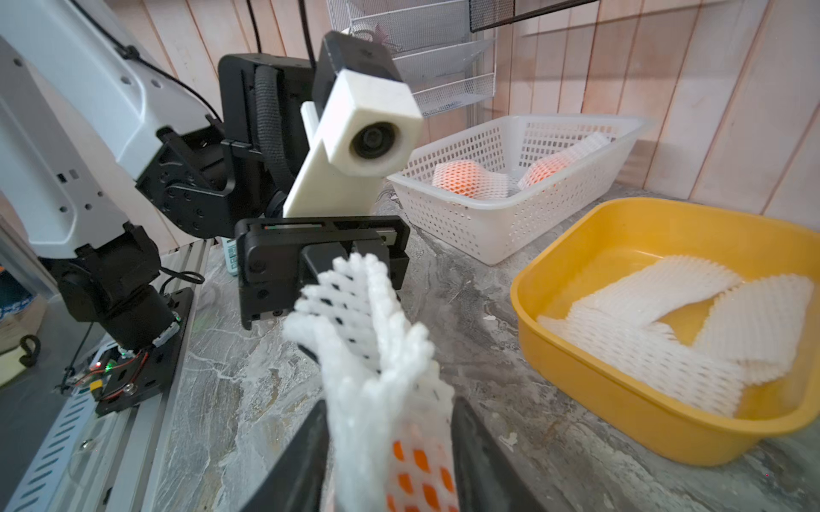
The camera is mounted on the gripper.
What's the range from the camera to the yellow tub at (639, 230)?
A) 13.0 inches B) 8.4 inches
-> A)
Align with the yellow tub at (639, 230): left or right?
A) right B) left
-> A)
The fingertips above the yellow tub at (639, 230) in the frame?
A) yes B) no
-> B)
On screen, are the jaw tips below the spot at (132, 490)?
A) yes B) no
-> B)
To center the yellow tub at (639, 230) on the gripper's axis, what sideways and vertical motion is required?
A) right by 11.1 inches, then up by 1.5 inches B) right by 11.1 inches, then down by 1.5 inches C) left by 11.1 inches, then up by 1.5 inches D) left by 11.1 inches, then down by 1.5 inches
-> B)
